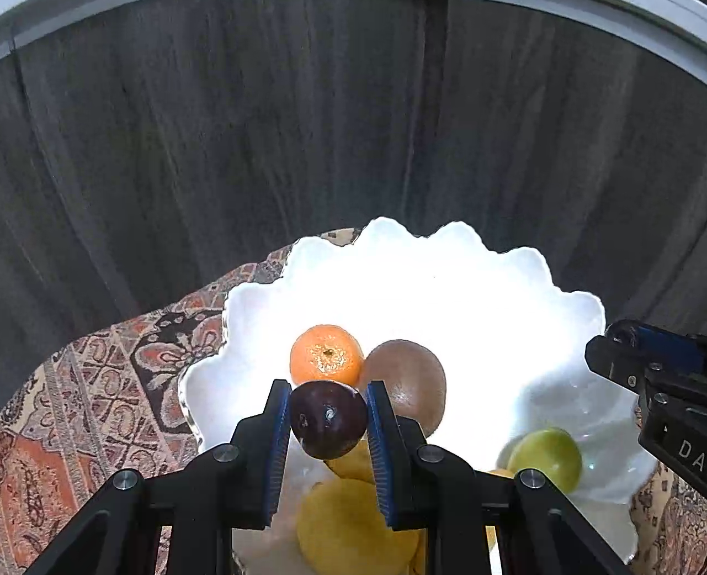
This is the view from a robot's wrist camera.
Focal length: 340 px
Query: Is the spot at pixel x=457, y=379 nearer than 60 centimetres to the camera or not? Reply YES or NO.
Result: YES
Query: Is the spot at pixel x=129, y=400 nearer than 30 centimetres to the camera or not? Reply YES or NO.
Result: YES
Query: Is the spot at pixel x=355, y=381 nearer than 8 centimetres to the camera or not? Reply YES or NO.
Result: NO
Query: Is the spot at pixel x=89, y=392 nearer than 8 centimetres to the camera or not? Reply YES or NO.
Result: NO
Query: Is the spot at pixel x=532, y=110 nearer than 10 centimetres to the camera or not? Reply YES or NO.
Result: NO
